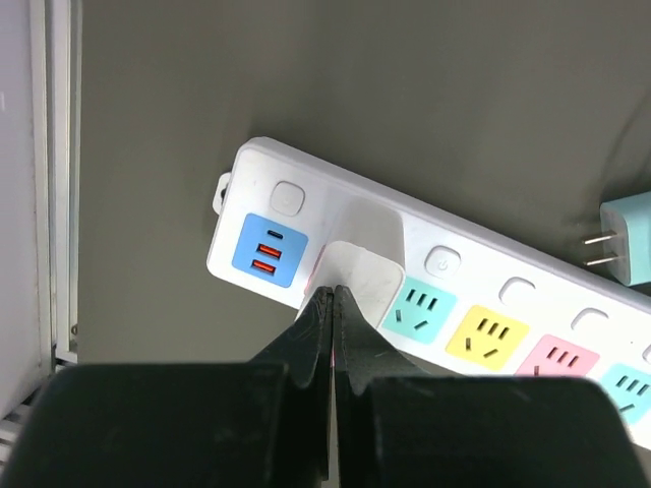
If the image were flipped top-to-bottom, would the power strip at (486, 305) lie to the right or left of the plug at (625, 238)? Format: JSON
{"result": "left"}

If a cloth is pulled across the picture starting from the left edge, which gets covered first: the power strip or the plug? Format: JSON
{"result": "the power strip"}

